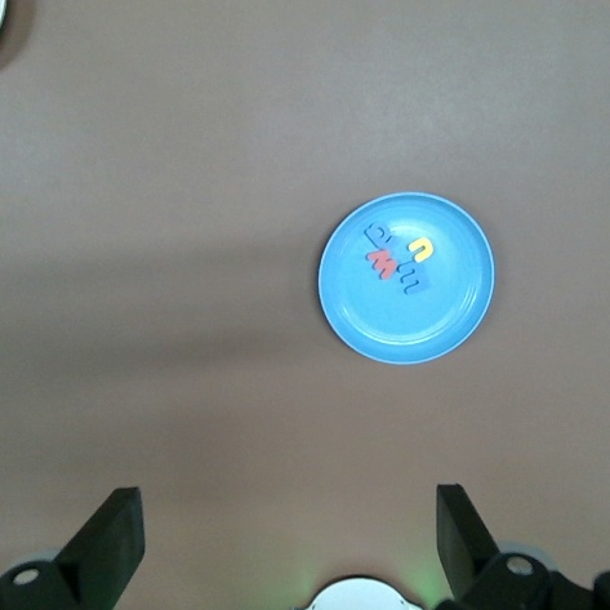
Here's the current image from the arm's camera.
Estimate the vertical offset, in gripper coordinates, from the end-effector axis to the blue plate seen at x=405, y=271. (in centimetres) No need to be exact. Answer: up: 6 centimetres
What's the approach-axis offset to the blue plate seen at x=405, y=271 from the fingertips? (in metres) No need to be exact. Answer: about 0.42 metres
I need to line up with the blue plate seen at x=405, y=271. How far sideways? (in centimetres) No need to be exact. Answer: right: 11 centimetres
